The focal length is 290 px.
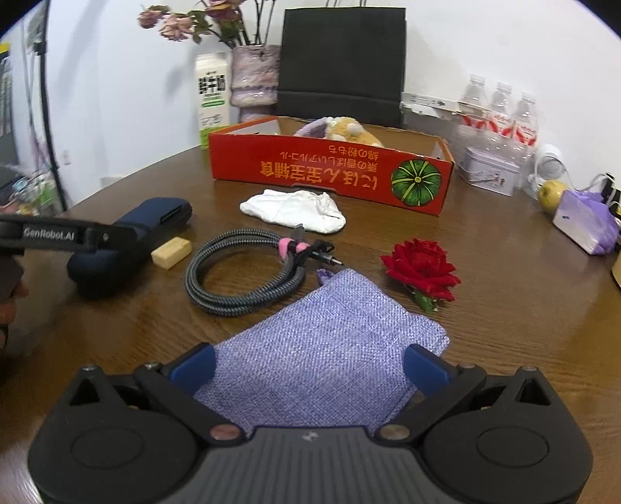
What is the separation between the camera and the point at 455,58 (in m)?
0.422

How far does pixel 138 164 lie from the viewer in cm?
89.0

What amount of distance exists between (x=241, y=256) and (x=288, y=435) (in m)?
0.195

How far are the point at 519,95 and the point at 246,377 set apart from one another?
0.711 m

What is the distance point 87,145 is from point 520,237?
5.101ft

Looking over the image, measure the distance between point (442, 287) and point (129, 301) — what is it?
228 mm

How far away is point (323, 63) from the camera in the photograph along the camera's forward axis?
0.445 meters

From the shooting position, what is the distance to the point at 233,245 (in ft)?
0.735

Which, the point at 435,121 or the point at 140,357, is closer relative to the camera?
the point at 140,357

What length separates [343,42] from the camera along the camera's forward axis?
1.336ft

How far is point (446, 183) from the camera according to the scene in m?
0.291

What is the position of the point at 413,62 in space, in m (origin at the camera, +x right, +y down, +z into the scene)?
(0.220, -0.469, 0.465)

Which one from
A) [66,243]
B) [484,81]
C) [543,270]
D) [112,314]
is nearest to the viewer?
[66,243]

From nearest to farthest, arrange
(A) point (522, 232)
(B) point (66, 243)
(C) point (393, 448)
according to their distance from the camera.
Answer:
1. (C) point (393, 448)
2. (B) point (66, 243)
3. (A) point (522, 232)

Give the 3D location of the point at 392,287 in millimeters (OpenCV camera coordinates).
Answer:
(61, 6, 212)

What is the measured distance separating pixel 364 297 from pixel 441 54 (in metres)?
0.603

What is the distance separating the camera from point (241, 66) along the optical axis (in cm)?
47.5

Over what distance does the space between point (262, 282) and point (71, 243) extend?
14.0cm

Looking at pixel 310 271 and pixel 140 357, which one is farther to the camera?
pixel 310 271

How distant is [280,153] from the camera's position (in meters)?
0.338

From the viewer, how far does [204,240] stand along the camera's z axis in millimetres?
257

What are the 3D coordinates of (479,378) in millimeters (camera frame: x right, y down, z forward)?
(52, 31, 76)

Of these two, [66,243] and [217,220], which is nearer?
[66,243]
